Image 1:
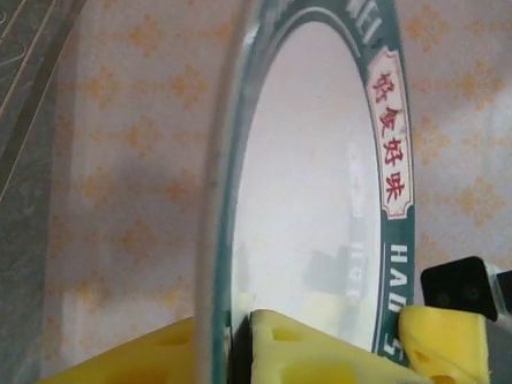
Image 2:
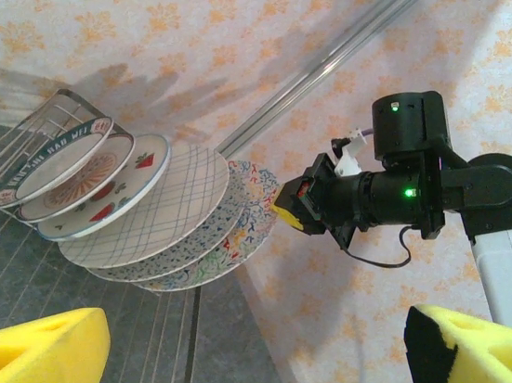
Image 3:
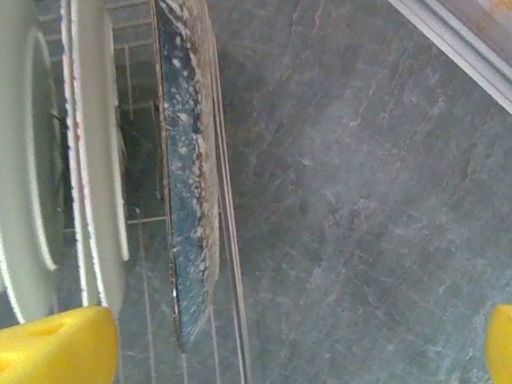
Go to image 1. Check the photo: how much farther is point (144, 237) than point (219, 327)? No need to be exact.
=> 55 centimeters
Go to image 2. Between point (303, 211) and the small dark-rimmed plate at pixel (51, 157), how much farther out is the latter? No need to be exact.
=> 11 centimeters
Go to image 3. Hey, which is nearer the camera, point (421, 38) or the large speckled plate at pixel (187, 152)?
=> the large speckled plate at pixel (187, 152)
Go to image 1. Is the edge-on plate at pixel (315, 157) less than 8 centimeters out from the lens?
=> no
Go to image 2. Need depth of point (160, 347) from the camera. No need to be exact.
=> 54 centimeters
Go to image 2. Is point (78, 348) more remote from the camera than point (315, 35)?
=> no
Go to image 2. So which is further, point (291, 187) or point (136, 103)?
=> point (136, 103)
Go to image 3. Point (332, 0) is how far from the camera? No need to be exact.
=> 42 centimeters
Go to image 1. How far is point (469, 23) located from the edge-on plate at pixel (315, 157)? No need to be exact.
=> 51 centimeters
